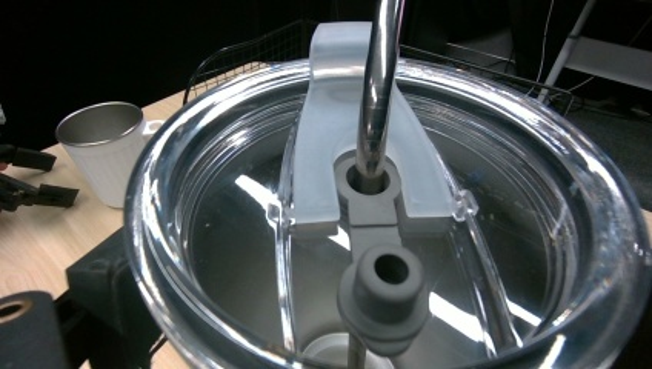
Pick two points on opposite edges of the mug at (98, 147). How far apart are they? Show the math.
True size ≈ 9.5 cm
Opposite edges: (85, 176), (120, 102)
Size in pixels = √((120 − 85)² + (176 − 102)²) = 82 px
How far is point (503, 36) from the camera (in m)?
2.00
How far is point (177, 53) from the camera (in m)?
1.22
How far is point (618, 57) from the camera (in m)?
1.51
